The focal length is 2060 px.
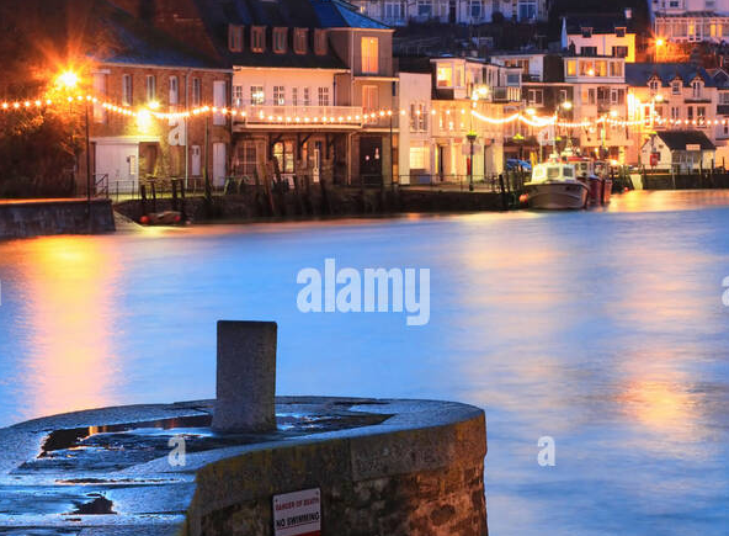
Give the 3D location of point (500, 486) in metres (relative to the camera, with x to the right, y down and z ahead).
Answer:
(1.19, 1.91, 18.00)

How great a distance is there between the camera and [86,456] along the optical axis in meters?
12.0

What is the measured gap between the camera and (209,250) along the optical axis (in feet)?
185

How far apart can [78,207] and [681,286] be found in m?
23.1

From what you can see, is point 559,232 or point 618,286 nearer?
point 618,286

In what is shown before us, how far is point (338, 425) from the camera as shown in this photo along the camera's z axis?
12.0 metres

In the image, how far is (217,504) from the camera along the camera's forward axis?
9822mm

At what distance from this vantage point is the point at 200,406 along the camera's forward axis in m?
13.9

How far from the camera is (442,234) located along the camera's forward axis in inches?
2684

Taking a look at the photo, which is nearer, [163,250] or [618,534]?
[618,534]

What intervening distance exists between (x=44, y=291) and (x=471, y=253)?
66.0ft

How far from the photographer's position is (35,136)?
218 ft

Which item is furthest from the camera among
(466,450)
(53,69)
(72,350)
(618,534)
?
(53,69)

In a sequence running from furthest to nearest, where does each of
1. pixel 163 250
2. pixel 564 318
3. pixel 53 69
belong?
pixel 53 69, pixel 163 250, pixel 564 318

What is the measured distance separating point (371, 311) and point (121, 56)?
41799 millimetres

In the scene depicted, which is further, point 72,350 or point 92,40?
point 92,40

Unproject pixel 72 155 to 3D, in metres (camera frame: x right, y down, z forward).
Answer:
(-9.67, -3.70, 68.38)

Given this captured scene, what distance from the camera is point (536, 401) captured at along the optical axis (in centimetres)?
2471

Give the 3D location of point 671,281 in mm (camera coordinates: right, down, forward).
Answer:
(7018, 311, 47123)

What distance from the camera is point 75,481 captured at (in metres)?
11.1

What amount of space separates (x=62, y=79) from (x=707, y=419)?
151ft

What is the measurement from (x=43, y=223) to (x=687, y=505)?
45.4 meters

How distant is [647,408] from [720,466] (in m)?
4.60
